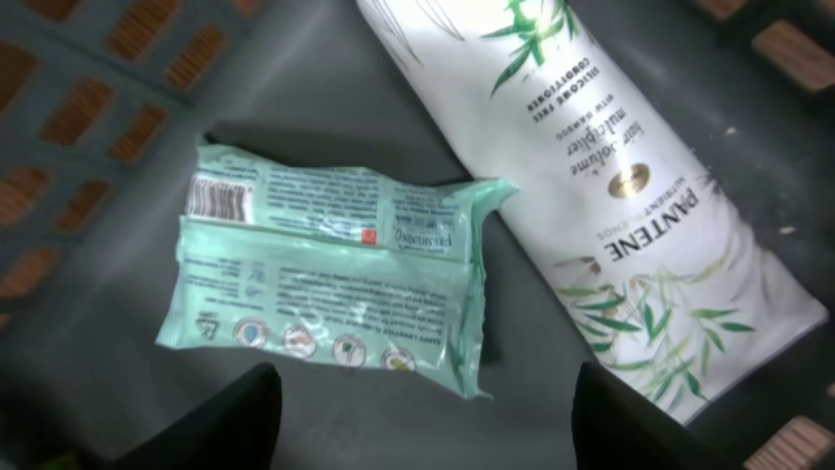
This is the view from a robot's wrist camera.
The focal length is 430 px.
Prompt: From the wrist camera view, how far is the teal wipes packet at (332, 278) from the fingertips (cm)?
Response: Around 6.3 cm

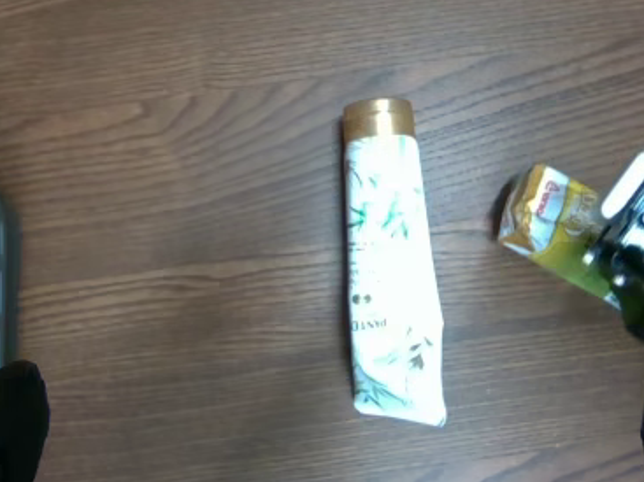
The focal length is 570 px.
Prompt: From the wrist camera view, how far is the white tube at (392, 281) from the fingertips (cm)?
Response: Around 26.4 cm

